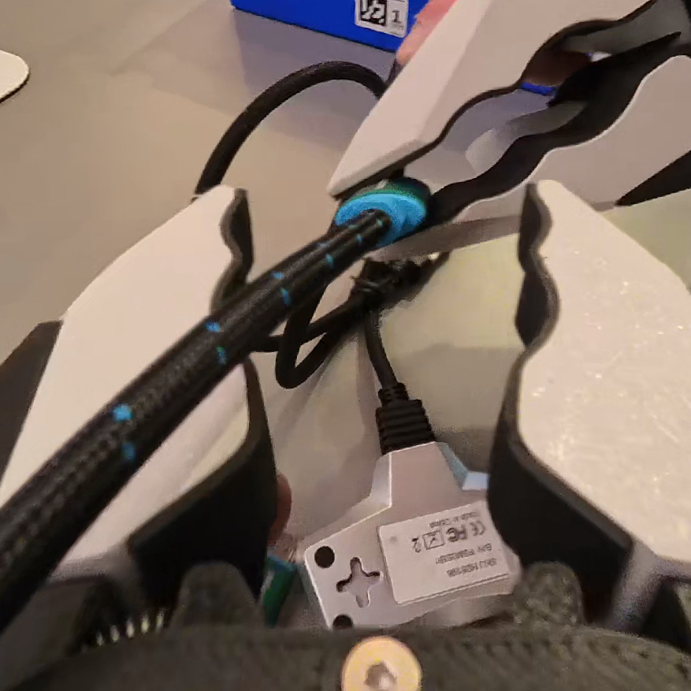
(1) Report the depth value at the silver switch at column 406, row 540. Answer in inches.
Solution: 9.4 inches
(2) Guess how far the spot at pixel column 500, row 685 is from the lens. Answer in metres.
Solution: 0.053 metres
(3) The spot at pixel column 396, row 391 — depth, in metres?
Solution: 0.275 metres
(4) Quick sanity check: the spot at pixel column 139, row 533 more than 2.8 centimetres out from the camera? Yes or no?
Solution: yes
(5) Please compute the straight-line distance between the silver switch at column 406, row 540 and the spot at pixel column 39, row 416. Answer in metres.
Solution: 0.179 metres
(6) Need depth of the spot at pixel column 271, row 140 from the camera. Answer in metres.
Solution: 0.391 metres
